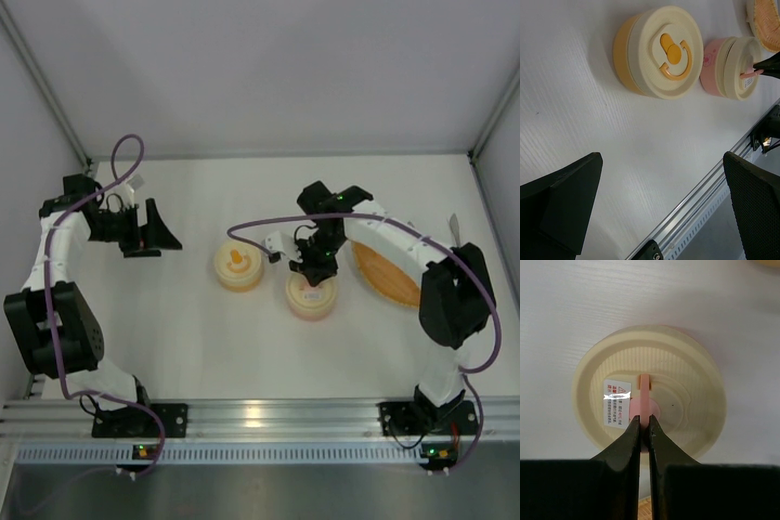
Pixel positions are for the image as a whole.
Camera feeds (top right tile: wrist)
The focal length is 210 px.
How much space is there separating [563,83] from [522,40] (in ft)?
0.185

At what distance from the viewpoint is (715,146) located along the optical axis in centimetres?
50.6

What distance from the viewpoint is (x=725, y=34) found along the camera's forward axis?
441 millimetres

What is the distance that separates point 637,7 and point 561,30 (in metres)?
0.116

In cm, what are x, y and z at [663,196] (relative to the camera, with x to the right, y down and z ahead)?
(2.8, 13.2, 41.7)

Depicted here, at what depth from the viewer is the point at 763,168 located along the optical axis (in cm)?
74.5

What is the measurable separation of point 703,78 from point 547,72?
27.1cm

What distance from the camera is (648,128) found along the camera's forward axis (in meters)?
0.355

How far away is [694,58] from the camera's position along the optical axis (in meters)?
0.298

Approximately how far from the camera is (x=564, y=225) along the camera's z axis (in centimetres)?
9.6

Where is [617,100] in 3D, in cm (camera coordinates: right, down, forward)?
(-4.6, -4.2, 30.6)

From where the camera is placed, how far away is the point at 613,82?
0.970 feet

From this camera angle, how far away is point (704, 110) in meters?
0.446

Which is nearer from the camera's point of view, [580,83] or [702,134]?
[580,83]

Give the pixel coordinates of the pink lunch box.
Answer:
(710, 76)

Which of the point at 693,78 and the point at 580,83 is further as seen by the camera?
the point at 693,78

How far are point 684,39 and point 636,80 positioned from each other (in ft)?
0.285

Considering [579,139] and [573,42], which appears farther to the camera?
[579,139]
